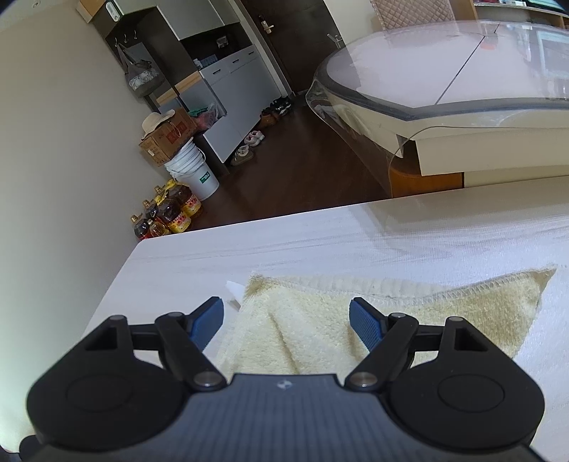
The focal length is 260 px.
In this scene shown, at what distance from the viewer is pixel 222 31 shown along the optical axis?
2.261 meters

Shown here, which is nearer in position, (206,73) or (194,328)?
(194,328)

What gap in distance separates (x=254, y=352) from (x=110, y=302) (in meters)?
0.328

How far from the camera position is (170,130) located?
168.9 cm

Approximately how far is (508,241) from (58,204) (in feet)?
6.373

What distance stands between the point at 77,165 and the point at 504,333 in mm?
2023

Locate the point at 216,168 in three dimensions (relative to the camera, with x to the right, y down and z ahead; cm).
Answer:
(-57.9, -59.3, 211.2)

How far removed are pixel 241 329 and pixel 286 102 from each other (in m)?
2.956

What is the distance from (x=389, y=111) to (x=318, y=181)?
1.338 m

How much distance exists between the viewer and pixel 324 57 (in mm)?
2452

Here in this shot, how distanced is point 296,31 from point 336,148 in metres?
1.861

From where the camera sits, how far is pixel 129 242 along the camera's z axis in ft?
5.487

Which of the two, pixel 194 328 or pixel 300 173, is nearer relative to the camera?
pixel 194 328

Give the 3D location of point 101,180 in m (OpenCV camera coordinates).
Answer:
(-1.282, -0.410, 1.485)

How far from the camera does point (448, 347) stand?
0.062 meters

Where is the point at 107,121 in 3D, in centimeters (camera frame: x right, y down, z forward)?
(-131.4, -87.2, 149.1)

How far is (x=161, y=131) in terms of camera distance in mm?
1629

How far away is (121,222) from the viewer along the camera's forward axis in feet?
5.329

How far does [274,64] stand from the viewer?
8.814 ft

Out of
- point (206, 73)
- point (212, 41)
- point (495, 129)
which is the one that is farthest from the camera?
point (212, 41)

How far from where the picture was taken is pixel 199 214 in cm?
187.4

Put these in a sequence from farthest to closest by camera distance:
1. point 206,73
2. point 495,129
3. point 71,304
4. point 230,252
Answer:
1. point 206,73
2. point 71,304
3. point 230,252
4. point 495,129

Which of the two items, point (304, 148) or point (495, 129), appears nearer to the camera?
point (495, 129)
